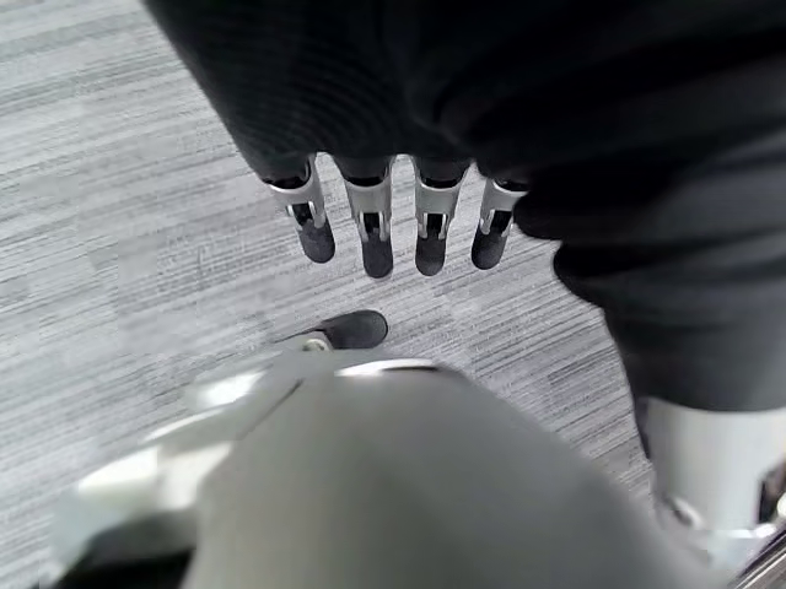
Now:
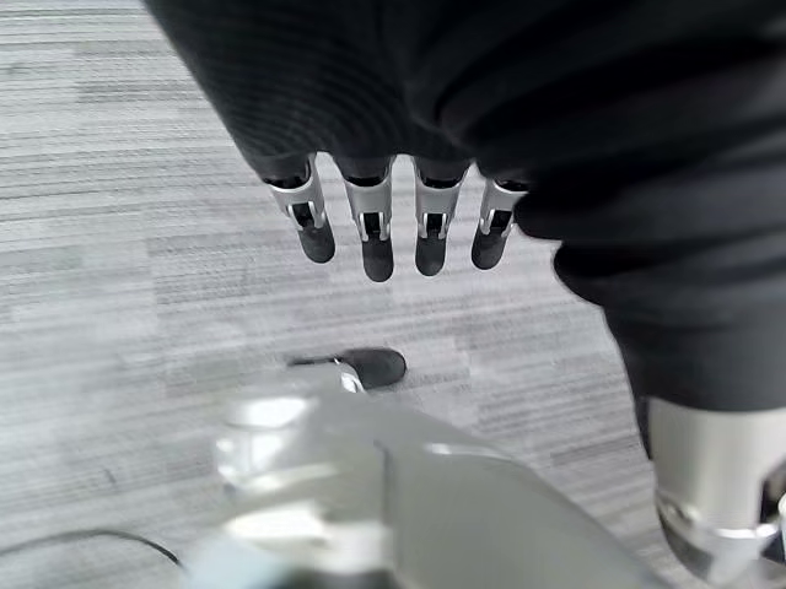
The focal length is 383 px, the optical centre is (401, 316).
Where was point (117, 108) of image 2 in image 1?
[19, 120]
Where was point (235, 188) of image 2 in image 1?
[165, 177]
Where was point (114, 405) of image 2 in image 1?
[104, 426]
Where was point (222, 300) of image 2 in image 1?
[184, 298]
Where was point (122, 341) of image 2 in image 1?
[93, 362]
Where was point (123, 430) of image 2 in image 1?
[119, 448]
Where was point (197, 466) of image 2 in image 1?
hidden
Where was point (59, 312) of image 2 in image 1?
[21, 347]
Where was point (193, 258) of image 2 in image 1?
[141, 261]
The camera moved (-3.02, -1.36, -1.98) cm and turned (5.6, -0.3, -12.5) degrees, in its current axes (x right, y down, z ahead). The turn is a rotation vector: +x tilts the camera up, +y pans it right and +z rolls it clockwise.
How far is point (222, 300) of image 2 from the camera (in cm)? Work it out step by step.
Same point in image 1: (184, 298)
Lens distortion: small
Without the rotation = (184, 298) rotated by (-5.6, 0.3, 12.5) degrees = (193, 289)
Shift in x = 193 - 222 = -29 px
Pixels from centre = 193 - 401 = -208 px
Depth = (focal length · move right - pixels from centre · move ahead) / shift = (383 · (-3.02) - (-208) · (-1.98)) / (-29) = (-1156.66 - 411.84) / (-29) = -1568.5 / (-29) = 54.1 cm
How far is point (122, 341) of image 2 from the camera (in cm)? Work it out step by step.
Same point in image 1: (93, 362)
Lens distortion: small
Without the rotation = (93, 362) rotated by (-5.6, 0.3, 12.5) degrees = (87, 332)
Shift in x = 87 - 122 = -35 px
Pixels from centre = 87 - 401 = -314 px
Depth = (focal length · move right - pixels from centre · move ahead) / shift = (383 · (-3.02) - (-314) · (-1.98)) / (-35) = (-1156.66 - 621.72) / (-35) = -1778.38 / (-35) = 50.8 cm
